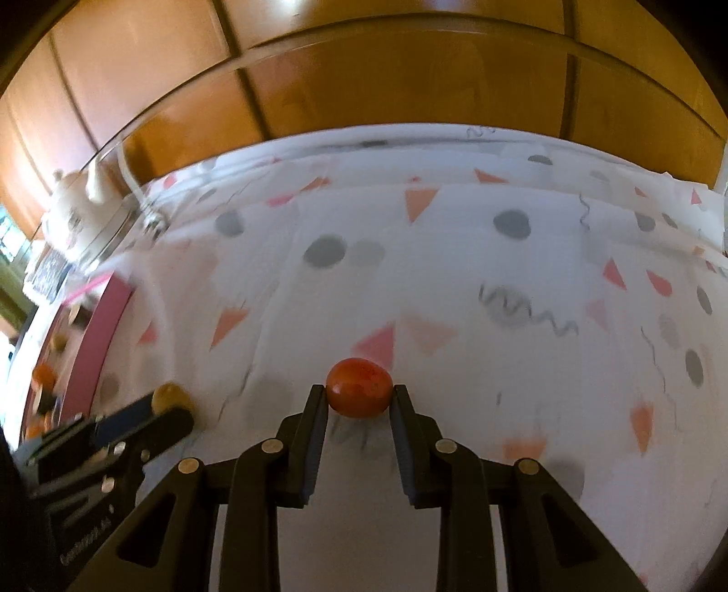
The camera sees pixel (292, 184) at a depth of 25.7 cm.
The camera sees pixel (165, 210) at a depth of 32.0 cm.
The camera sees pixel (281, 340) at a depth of 16.1 cm.
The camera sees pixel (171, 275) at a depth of 21.0 cm.
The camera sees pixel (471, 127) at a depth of 23.7 cm.
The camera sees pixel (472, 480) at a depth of 6.0 cm.
